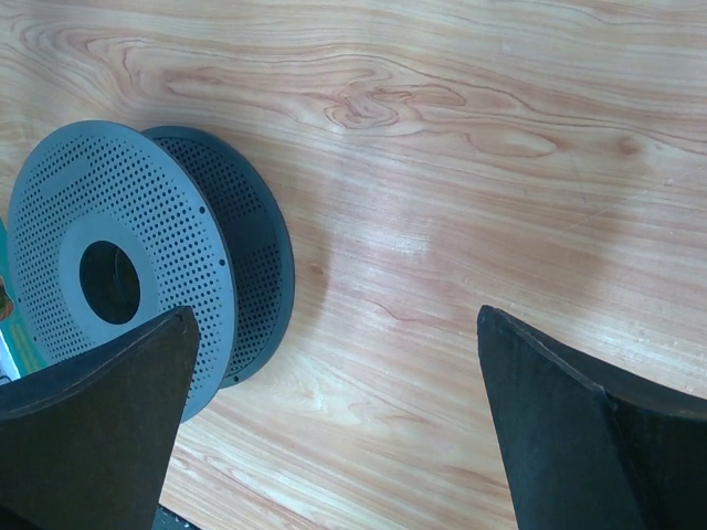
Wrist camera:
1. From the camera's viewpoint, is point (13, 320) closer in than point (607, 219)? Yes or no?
No
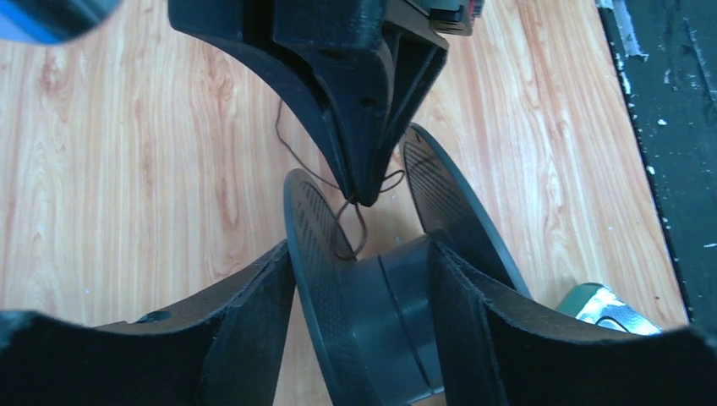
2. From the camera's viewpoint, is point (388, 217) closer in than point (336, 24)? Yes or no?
No
